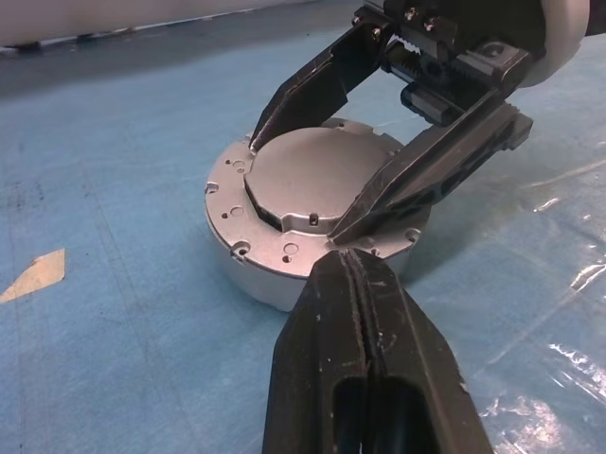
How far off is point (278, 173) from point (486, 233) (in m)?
0.109

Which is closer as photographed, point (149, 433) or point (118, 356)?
point (149, 433)

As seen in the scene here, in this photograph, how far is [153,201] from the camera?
0.713ft

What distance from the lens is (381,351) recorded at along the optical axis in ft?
0.199

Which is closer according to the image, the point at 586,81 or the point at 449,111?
the point at 449,111

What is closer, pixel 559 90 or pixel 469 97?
pixel 469 97

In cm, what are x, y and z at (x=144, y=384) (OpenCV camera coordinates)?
(-5.6, 5.5, 13.2)

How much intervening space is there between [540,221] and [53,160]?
31.1 cm

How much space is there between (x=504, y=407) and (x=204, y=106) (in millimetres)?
302

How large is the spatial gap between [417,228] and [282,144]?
0.067 meters

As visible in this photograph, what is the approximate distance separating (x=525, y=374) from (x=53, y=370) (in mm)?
171

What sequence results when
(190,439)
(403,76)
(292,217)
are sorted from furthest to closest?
(403,76) > (292,217) > (190,439)

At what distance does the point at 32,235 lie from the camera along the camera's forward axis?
0.199 metres

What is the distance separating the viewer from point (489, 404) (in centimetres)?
12.1

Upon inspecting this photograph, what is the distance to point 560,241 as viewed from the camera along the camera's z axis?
0.581 feet

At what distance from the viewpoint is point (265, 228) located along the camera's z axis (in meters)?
0.142

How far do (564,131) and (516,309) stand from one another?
7.26 inches

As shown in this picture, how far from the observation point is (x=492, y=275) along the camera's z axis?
16.2 cm

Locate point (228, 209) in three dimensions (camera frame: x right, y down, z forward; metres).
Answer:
(-0.029, -0.009, 0.148)

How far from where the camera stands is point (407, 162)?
12.2cm

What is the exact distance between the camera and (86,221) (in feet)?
0.676

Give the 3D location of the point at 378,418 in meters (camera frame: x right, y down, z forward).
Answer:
(0.013, 0.032, 0.063)

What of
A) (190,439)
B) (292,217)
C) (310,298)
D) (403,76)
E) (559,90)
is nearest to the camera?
(310,298)
